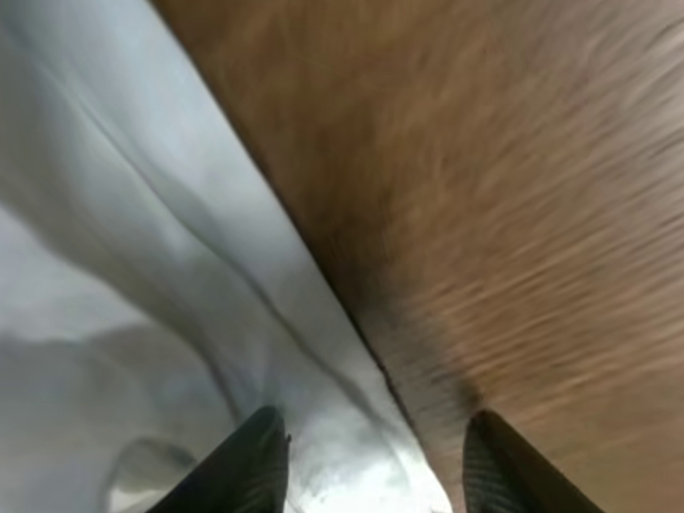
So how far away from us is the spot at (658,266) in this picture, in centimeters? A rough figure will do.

7

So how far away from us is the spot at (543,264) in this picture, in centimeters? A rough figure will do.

8

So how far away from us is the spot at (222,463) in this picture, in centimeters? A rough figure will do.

7

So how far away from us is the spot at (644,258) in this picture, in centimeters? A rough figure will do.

7

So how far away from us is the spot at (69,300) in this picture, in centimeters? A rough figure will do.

9

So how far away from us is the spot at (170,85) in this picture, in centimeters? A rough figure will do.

7

